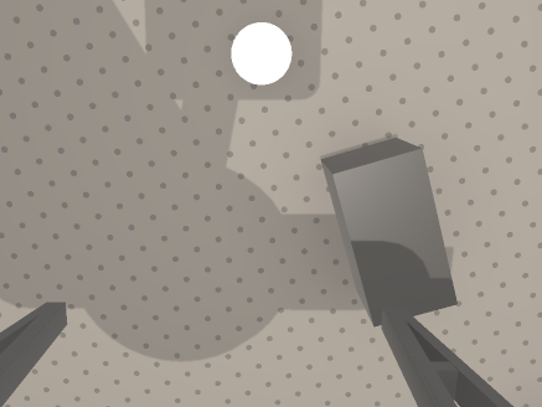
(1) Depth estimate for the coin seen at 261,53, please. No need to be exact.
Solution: roughly 6 inches
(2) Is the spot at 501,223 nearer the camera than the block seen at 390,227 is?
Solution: no
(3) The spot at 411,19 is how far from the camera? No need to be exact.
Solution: roughly 6 inches
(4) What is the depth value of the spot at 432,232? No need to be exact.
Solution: roughly 5 inches
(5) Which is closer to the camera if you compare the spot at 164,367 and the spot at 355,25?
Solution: the spot at 355,25
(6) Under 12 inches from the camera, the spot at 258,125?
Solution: yes
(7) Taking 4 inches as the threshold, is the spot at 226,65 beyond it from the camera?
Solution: yes
